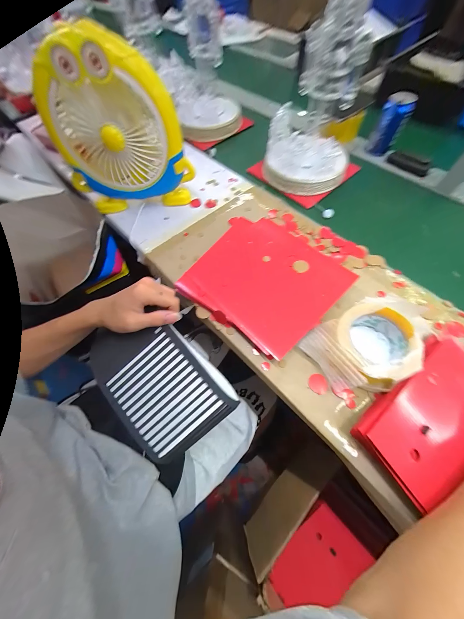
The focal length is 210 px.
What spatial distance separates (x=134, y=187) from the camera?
494 millimetres

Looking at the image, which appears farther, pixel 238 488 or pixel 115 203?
pixel 238 488

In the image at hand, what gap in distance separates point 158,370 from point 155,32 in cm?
126.9

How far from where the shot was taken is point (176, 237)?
0.488 meters

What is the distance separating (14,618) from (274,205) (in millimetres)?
629

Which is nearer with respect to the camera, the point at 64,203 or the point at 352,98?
the point at 352,98

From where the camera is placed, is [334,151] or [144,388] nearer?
[144,388]

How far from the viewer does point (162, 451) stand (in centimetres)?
27.0

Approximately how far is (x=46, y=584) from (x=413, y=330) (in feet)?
1.453

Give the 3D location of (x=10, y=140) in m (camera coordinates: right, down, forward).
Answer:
(-0.785, -0.601, 0.752)

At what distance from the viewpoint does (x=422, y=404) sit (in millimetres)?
289

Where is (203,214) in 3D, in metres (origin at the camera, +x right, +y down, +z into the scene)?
(-0.071, -0.240, 0.534)

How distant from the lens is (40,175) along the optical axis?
0.720m

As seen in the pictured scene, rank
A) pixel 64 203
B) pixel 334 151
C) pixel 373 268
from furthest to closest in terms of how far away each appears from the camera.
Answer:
pixel 64 203 → pixel 334 151 → pixel 373 268

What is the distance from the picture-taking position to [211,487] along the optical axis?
44.0 cm

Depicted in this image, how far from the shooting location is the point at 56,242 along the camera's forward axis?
0.624 m

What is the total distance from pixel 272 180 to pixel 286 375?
49.1 cm

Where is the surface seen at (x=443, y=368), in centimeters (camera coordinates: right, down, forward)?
(30.9, 8.6, 30.9)

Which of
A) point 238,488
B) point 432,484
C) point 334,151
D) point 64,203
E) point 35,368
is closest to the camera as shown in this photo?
point 432,484

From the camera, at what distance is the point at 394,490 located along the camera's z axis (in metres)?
0.268

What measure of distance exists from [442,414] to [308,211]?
0.461 metres

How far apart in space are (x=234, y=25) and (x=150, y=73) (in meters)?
1.570

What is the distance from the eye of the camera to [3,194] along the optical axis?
604 mm
